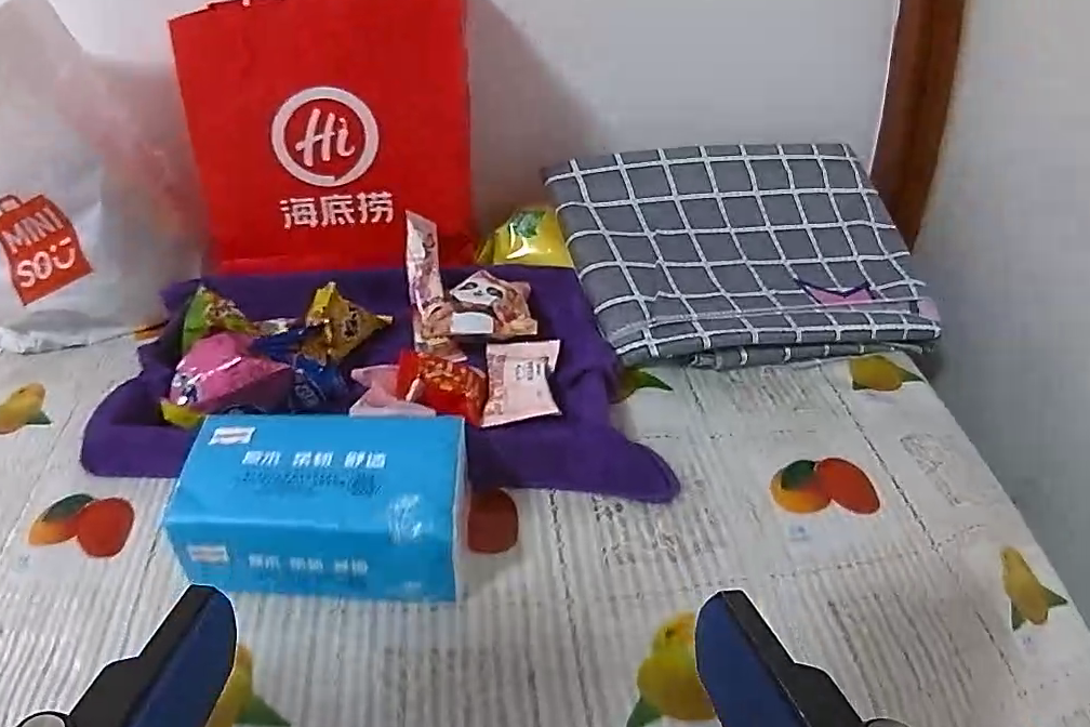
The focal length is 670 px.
Would it be a mistake to say the blue box @ 293,503 is bigger than the grey checked cloth @ 708,254?
A) yes
B) no
A
If air were blown at the blue box @ 293,503 from the photo's middle outward, which way would the blue box @ 293,503 be pushed, left or right?
A) left
B) right
A
